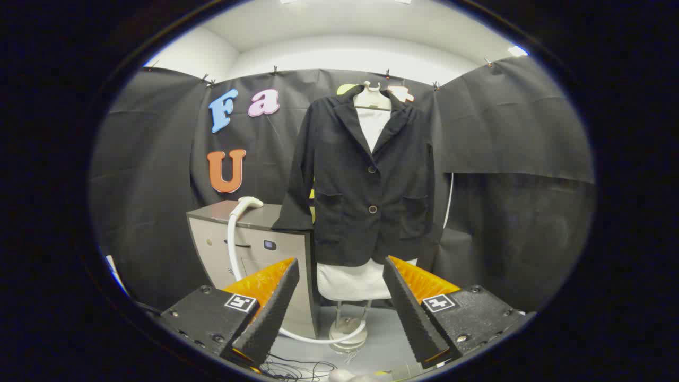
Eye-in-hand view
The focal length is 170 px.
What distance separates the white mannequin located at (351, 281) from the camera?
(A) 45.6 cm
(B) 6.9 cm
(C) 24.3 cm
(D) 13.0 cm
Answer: (A)
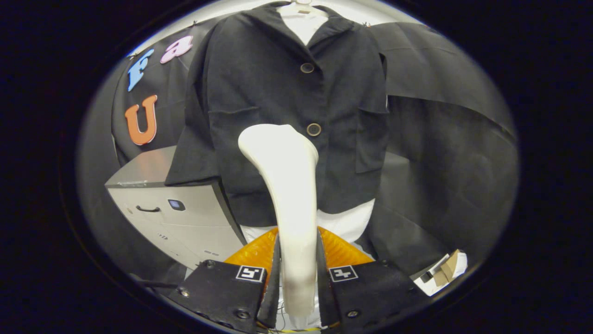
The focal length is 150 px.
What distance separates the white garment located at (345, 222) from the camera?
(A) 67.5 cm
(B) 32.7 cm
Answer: (B)
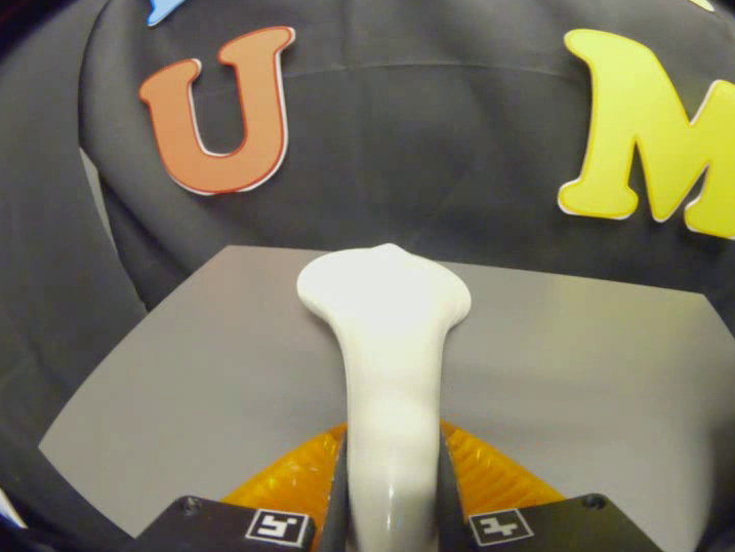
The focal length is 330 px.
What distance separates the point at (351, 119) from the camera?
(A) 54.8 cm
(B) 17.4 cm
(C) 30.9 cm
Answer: (C)
